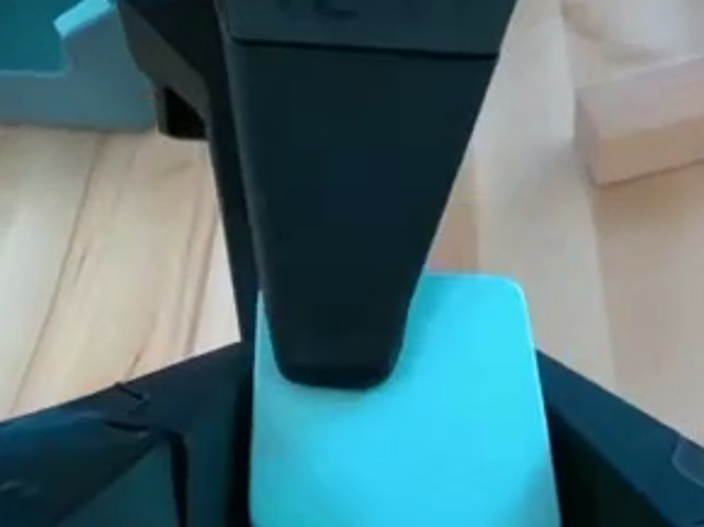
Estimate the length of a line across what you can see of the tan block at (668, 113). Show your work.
True size ~ 3.7 cm
Endpoints: (657, 69), (682, 163)
Apparent size = sqrt((682 - 657)**2 + (163 - 69)**2) = 97 px
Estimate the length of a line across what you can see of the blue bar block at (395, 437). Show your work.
True size ~ 3.1 cm
Endpoints: (253, 437), (547, 437)
Apparent size = 547 - 253 = 294 px
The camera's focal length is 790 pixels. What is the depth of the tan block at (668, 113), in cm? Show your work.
Distance from the camera = focal length * true size / apparent size = 790 * 3.7 / 97 = 30.1 cm
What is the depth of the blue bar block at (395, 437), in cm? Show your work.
Distance from the camera = focal length * true size / apparent size = 790 * 3.1 / 294 = 8.3 cm
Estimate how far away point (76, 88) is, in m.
0.362
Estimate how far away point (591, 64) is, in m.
0.347
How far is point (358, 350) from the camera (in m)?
0.083
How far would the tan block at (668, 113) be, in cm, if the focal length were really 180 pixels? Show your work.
Distance from the camera = focal length * true size / apparent size = 180 * 3.7 / 97 = 6.9 cm
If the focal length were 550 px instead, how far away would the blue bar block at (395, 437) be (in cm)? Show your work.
Distance from the camera = focal length * true size / apparent size = 550 * 3.1 / 294 = 5.8 cm
